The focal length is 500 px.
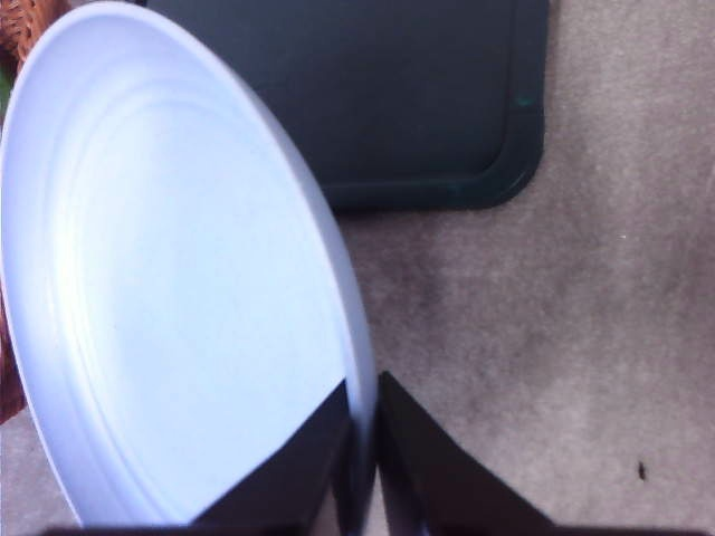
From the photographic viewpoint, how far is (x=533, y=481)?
180 mm

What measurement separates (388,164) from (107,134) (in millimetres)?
109

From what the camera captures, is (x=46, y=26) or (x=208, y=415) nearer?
(x=208, y=415)

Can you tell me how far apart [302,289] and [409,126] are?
0.116 metres

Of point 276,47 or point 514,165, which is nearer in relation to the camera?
point 514,165

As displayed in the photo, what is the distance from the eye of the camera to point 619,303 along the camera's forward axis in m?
0.174

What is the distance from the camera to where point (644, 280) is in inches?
6.77

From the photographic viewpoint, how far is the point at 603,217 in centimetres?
18.0

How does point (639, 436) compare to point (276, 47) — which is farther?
point (276, 47)

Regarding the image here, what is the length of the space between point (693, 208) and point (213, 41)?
252 millimetres

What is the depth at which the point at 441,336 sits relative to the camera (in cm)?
20.4

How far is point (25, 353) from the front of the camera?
217 mm

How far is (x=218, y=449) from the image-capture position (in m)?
0.173

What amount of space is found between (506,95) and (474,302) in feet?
0.270

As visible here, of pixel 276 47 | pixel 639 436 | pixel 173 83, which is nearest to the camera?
pixel 173 83

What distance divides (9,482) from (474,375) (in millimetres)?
329

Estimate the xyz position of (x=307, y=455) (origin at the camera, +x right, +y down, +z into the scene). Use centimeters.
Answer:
(-1.0, 3.1, 8.3)

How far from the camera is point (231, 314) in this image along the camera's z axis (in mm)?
157

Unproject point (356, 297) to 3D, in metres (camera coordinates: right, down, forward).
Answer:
(-0.002, 0.006, 0.096)

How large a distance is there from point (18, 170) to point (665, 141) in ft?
0.775

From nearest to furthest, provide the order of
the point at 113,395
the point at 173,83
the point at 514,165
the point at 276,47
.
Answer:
the point at 173,83
the point at 514,165
the point at 113,395
the point at 276,47

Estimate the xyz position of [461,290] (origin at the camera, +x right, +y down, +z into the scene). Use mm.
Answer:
(38, 10, 203)

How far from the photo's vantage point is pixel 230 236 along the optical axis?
0.149m
